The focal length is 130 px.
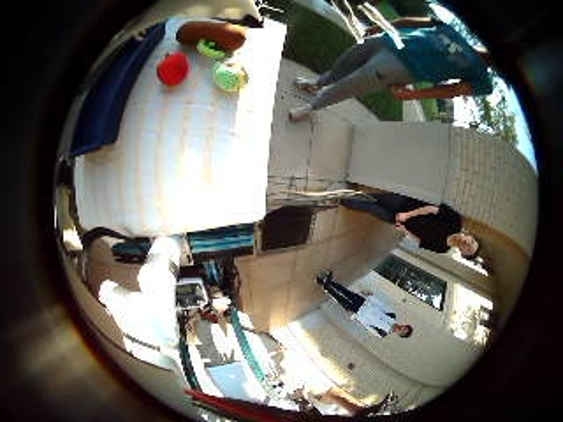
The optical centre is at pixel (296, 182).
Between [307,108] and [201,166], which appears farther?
[307,108]

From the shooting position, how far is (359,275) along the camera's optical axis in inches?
121.38

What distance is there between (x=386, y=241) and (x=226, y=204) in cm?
467.7

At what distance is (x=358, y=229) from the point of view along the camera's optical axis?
7.402 feet

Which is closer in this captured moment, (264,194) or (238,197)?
(238,197)

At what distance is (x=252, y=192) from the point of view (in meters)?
0.36

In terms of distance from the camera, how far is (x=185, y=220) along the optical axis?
0.907 ft

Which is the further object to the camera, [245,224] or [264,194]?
[245,224]

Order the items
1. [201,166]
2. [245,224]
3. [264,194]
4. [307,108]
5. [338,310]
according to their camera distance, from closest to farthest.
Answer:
[201,166] < [264,194] < [245,224] < [307,108] < [338,310]

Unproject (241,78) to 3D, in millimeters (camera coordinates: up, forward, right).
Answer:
(271, 228, -118)

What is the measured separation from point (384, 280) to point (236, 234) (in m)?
4.62

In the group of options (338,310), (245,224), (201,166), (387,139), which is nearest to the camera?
(201,166)

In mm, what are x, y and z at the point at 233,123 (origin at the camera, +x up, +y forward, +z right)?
(178, 286, -148)

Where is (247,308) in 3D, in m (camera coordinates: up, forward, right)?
(-1.581, 1.445, -0.648)

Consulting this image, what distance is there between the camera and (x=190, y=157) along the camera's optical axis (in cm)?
25.4

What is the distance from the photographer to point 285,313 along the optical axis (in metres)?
1.92

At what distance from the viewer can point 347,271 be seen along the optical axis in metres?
2.55

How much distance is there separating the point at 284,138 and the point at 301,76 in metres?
0.72

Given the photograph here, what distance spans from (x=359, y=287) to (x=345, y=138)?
3.67 m

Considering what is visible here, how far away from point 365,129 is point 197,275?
2.04 metres

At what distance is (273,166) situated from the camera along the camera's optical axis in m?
1.17

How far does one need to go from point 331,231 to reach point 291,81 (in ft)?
6.20

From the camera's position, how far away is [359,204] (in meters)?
1.42
